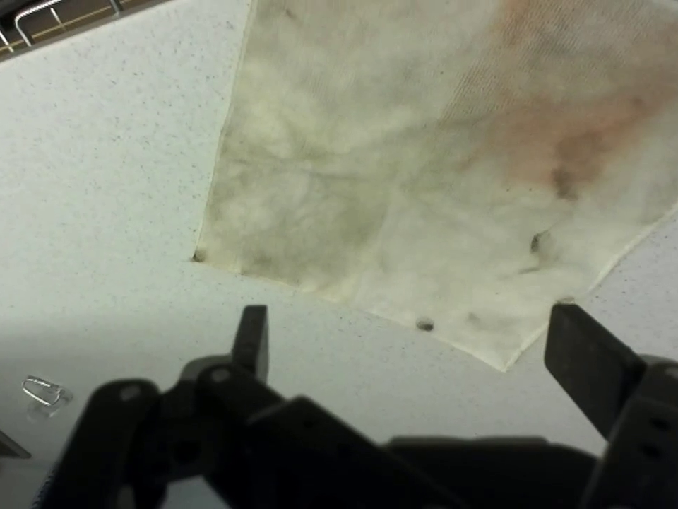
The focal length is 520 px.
Operator: depth from camera for the spot at pixel [614, 401]
[m]
Robot: 0.131 m
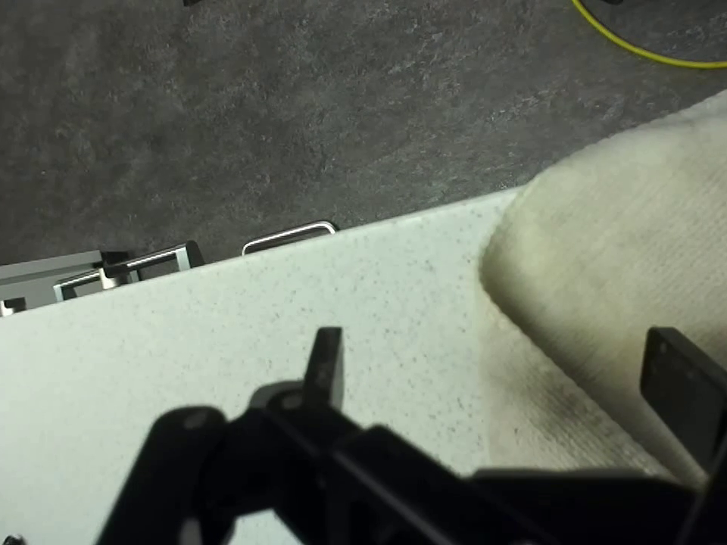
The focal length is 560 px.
Operator: depth from camera for the spot at pixel [298, 329]
[m]
Robot: 0.280 m
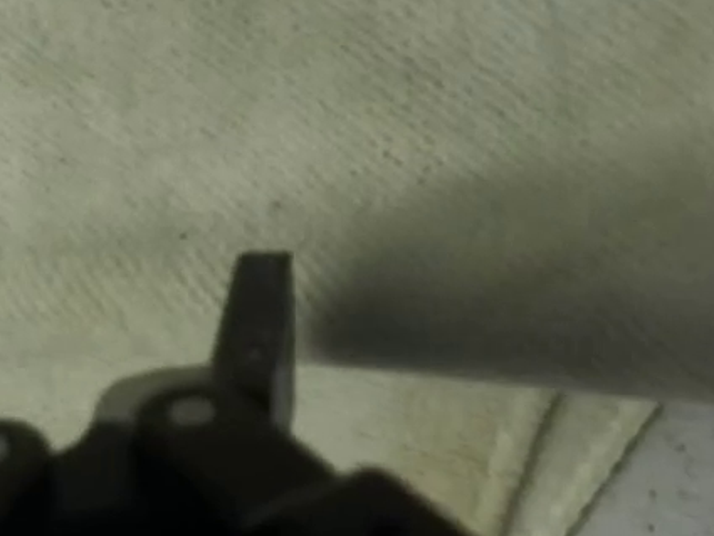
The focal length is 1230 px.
Operator: depth from camera for the spot at pixel [227, 27]
[m]
Robot: 0.183 m
